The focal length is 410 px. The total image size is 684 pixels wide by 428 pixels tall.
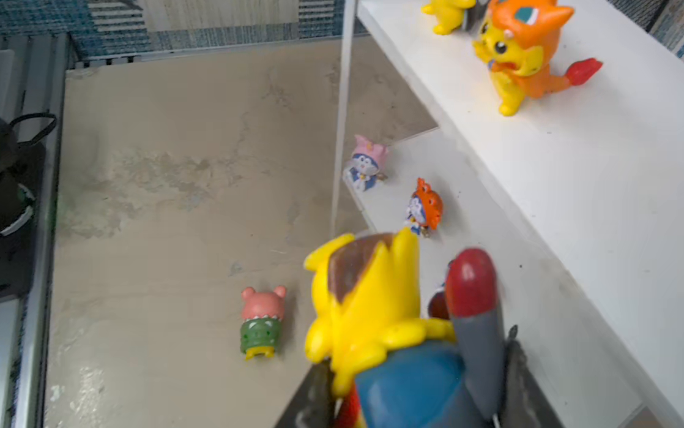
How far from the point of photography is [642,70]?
237 mm

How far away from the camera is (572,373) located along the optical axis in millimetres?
313

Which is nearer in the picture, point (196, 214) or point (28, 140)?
point (196, 214)

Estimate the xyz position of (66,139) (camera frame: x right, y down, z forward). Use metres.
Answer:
(-0.355, -0.099, 0.615)

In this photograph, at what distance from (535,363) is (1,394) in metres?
0.479

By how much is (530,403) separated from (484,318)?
0.052ft

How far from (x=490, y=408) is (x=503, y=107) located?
161 millimetres

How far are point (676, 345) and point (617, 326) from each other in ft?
0.080

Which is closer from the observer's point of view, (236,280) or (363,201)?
(363,201)

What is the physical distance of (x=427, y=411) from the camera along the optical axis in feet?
0.277

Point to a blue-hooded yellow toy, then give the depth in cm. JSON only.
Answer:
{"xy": [407, 400], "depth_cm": 8.6}

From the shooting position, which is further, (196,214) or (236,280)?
(196,214)

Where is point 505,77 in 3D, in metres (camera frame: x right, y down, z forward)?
(0.082, -0.063, 0.189)

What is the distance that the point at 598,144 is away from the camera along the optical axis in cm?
20.2

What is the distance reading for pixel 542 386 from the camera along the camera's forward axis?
30.9 cm

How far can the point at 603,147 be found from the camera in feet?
0.657

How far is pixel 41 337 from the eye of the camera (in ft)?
1.654

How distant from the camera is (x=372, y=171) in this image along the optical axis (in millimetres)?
370
